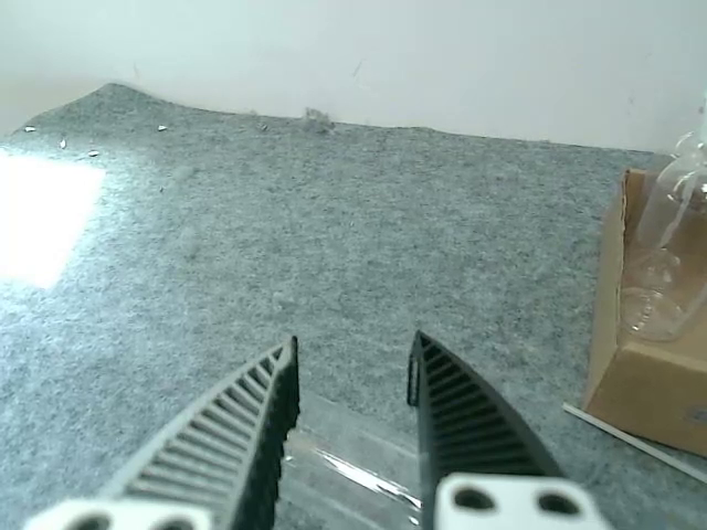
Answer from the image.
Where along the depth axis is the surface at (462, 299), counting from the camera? 13.9 inches
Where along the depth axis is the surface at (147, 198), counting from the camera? 18.1 inches
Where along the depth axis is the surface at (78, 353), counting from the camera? 12.9 inches
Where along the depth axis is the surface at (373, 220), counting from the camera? 16.7 inches
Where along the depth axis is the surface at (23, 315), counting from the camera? 14.1 inches
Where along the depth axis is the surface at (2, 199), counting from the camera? 18.4 inches
